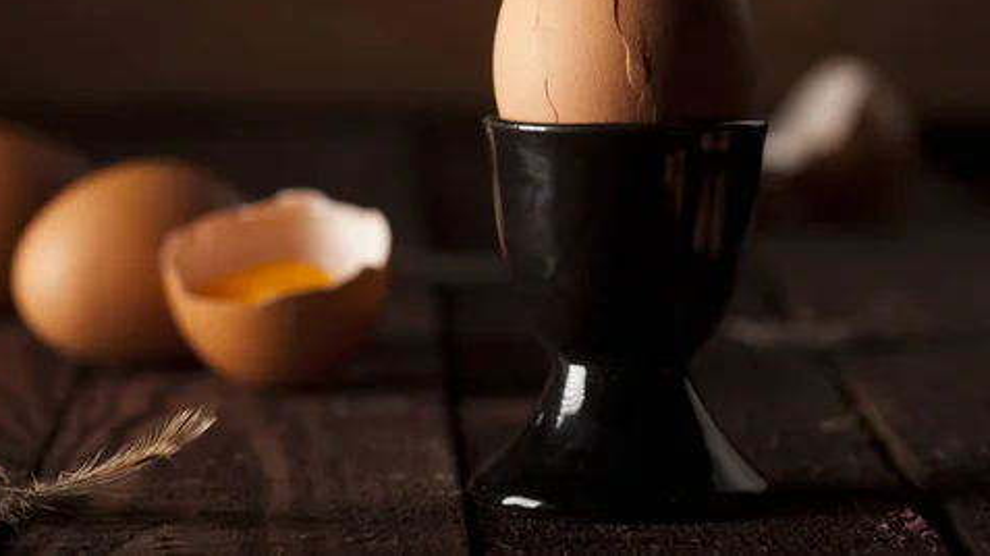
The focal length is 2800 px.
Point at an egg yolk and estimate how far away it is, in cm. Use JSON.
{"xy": [268, 281], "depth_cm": 55.5}
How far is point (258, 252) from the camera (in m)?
0.567
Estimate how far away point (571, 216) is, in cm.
45.3
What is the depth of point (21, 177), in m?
0.603
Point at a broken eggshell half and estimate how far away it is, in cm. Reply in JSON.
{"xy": [289, 316], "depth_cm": 52.7}
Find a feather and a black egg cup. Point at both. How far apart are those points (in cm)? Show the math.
Feather: at (32, 492), depth: about 45.4 cm
Black egg cup: at (621, 312), depth: about 45.6 cm
Offset in the image plane: about 10.0 cm
Depth offset = 45.6 - 45.4 = 0.2 cm
Straight-line distance = sqrt(offset in the image plane^2 + depth offset^2) = sqrt(10.0^2 + 0.2^2) = 10.0 cm
